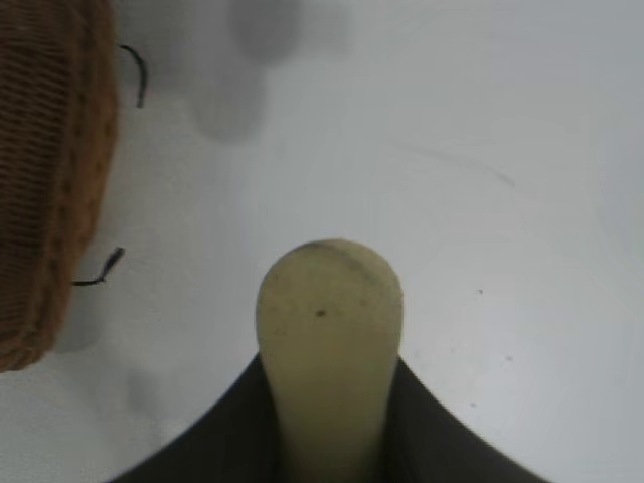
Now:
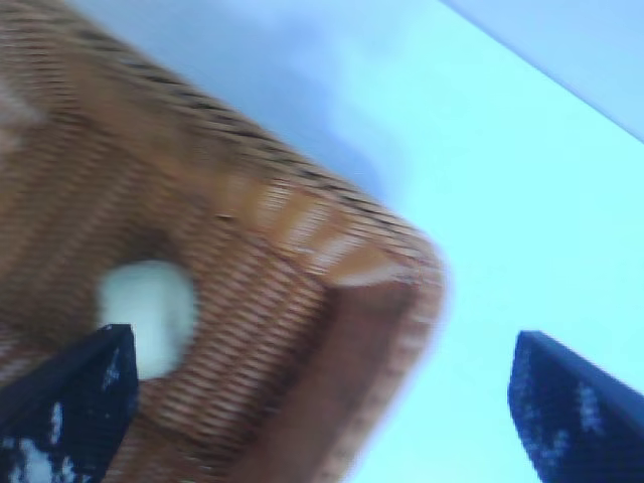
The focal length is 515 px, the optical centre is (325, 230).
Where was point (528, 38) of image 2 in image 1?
out of view
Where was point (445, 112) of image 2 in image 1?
out of view
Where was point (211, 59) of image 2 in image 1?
out of view
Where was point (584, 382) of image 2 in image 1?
on the gripper
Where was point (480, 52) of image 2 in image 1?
out of view
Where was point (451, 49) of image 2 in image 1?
out of view
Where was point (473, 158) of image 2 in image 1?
out of view
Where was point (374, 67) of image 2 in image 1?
out of view
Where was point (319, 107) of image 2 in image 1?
out of view
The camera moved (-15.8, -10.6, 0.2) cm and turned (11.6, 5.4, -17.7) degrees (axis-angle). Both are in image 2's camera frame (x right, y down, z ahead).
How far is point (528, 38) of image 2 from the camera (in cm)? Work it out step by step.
Match in image 1: out of view, so can't triangulate
Estimated depth ≈ 33.0 cm
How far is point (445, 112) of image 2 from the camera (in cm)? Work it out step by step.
Match in image 1: out of view, so can't triangulate
Estimated depth ≈ 31.6 cm
